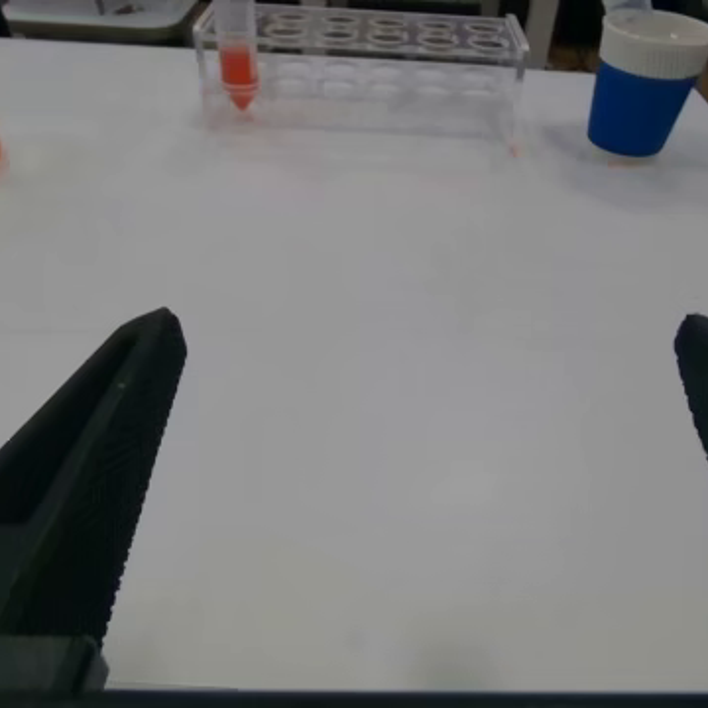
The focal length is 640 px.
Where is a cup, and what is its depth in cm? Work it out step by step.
Pixel: (655, 42)
Endpoints: (595, 76), (689, 90)
Span in the image = √((689 - 595)² + (90 - 76)²) = 95 px
Real span ≈ 6.5 cm
Depth = focal length · real span / span in the image = 640 · 6.5 / 95 = 43.8 cm
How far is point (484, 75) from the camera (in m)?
0.490
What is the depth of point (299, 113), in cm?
50.2
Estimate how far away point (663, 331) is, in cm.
35.0
